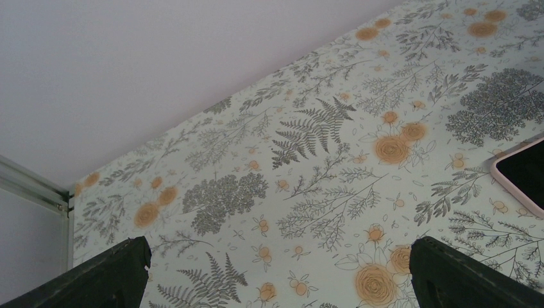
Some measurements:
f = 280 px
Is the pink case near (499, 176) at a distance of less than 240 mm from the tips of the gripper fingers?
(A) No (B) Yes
(A) No
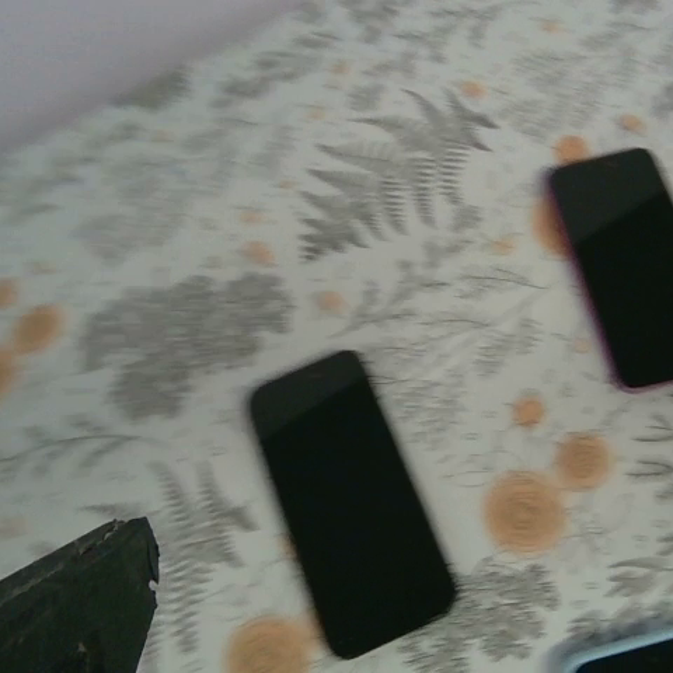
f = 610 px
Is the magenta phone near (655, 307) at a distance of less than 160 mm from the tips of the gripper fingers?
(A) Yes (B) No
(B) No
